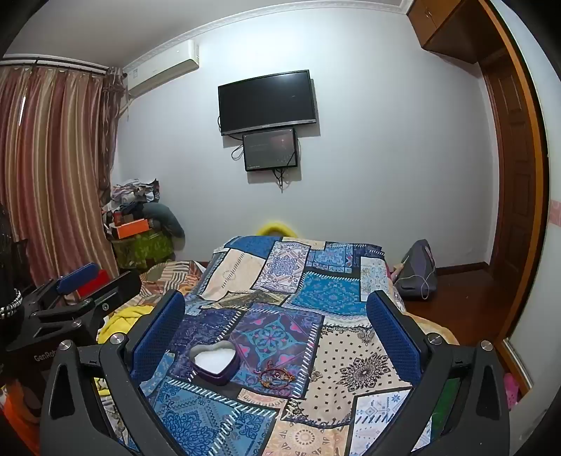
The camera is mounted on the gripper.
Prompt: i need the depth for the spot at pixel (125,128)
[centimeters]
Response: Its depth is about 178.6 cm.

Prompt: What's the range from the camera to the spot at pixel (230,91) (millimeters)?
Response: Close to 1427 mm.

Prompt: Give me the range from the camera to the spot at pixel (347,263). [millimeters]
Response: About 859 mm.

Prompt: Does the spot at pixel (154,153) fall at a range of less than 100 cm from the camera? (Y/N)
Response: N

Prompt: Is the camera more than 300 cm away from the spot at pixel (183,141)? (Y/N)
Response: N

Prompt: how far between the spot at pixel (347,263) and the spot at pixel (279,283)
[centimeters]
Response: It's about 30.0 cm.

